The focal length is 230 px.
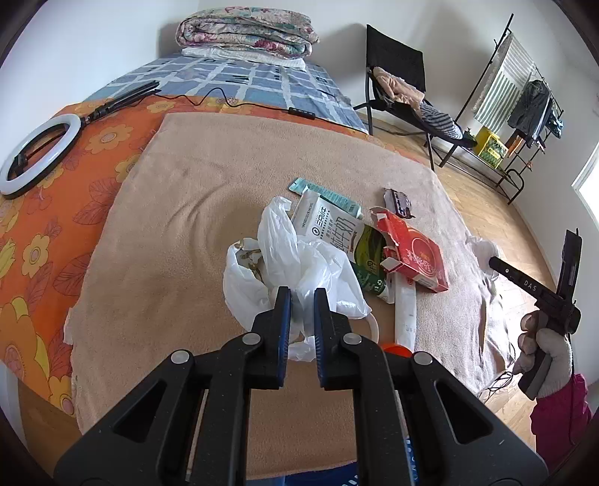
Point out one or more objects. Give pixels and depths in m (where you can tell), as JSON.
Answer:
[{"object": "white plastic bag", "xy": [295, 257], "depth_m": 0.134}, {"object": "torn red box", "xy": [416, 254], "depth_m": 0.239}, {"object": "milk carton", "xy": [333, 224], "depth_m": 0.249}, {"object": "folded quilt", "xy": [246, 31]}, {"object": "tan blanket", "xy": [187, 209], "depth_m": 0.240}, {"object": "dark candy wrapper", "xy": [398, 202], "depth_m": 0.359}]

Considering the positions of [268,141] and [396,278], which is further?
[268,141]

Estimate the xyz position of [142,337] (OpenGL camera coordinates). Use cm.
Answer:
(-13.5, -8.7, -14.9)

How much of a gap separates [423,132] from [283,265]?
1.664 meters

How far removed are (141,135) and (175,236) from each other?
0.256 meters

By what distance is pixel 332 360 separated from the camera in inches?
2.68

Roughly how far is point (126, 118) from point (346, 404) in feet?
1.944

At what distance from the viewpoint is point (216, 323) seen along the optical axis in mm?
181

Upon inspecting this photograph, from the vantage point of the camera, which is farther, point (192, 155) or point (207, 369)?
point (192, 155)

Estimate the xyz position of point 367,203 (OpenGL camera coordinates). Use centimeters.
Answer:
(10.4, 5.1, -34.7)

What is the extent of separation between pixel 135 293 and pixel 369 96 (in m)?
1.508

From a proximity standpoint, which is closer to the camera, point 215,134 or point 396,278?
point 396,278

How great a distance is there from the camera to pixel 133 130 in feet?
1.031

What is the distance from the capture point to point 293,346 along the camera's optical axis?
0.135m

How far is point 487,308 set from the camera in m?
0.298

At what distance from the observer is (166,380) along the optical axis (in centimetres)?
5.1

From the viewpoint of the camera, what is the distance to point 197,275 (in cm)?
20.1

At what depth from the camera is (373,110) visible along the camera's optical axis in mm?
1634
